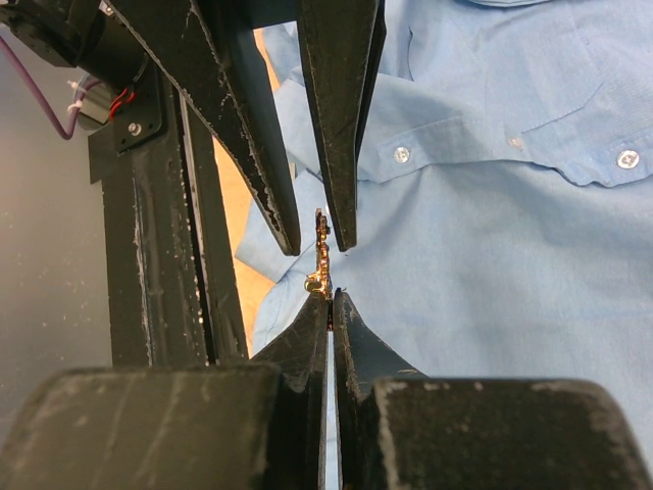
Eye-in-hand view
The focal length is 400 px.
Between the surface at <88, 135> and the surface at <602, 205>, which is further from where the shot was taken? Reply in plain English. The more distant is the surface at <88, 135>.
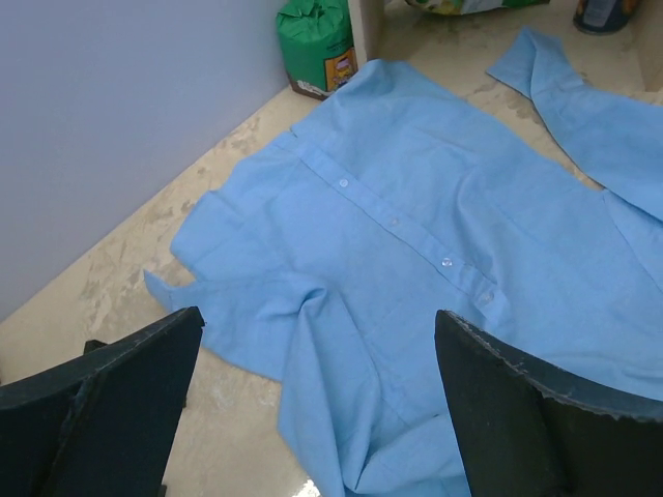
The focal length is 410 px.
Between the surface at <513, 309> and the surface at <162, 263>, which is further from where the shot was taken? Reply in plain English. The more distant is the surface at <162, 263>.
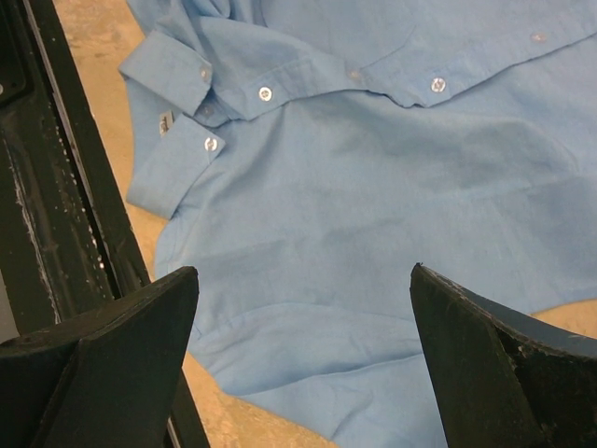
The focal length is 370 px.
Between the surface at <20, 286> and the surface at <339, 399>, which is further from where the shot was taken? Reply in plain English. The more distant is the surface at <20, 286>.
